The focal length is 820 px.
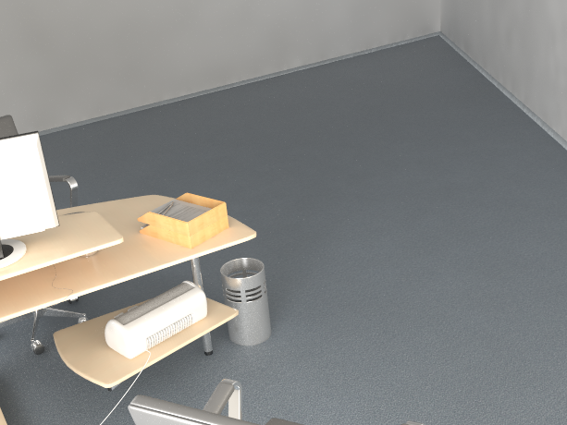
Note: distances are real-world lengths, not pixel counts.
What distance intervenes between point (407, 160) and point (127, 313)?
3.06 meters

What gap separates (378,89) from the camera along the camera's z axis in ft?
25.0

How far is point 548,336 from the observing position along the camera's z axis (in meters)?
3.78

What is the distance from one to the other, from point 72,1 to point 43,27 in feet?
1.14

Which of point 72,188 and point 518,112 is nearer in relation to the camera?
point 72,188

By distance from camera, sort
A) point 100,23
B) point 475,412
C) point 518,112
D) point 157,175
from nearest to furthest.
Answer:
1. point 475,412
2. point 157,175
3. point 518,112
4. point 100,23

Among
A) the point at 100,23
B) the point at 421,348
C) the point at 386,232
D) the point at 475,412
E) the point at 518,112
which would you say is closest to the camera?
the point at 475,412

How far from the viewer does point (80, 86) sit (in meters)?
7.43

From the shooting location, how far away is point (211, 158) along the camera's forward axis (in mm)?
6360

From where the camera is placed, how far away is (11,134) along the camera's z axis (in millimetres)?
4140

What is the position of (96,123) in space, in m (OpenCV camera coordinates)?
(-1.73, -0.83, 7.53)

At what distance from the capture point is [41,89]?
23.8ft

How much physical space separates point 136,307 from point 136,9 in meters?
4.66

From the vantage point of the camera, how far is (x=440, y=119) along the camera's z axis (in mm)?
6677

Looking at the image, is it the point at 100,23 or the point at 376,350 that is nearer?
the point at 376,350

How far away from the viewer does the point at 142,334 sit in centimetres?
335

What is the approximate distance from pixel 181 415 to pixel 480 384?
80.0 inches

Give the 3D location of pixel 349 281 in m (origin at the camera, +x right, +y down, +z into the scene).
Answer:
(0.35, 0.37, 4.40)

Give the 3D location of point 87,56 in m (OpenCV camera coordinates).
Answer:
(-1.77, -1.41, 7.38)

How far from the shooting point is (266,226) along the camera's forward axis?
5.12 m

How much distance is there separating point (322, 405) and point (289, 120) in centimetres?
394

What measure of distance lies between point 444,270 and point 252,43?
4.42 m

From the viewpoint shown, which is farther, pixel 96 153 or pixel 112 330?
pixel 96 153
